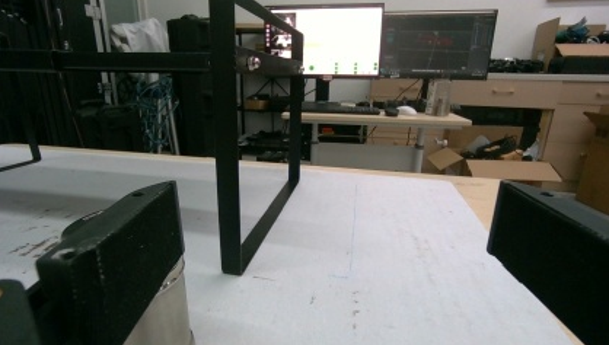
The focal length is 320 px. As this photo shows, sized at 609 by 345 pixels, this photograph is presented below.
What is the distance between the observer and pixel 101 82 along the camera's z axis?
2.23 meters

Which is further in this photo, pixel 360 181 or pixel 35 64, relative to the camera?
pixel 360 181

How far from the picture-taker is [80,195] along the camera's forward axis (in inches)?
14.00

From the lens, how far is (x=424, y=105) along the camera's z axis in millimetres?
1510

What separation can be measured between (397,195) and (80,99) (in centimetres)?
233.3

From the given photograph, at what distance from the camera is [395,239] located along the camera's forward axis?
10.78 inches

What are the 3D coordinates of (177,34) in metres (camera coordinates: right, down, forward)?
(-0.929, -1.010, 2.299)

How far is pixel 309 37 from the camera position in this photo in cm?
161.4

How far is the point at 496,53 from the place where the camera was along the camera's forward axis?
249.9cm

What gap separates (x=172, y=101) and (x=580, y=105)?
282.4cm

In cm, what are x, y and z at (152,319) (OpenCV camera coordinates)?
(-5.7, 5.5, 11.8)

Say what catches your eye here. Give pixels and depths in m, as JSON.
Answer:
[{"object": "cup", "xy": [163, 319], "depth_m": 0.124}]

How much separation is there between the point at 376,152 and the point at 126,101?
1.86 m

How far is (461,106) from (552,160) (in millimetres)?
716

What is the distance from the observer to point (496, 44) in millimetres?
2481

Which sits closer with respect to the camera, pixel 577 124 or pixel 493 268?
pixel 493 268

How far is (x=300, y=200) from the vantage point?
1.169 feet

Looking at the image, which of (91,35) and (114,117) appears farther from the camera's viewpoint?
(91,35)
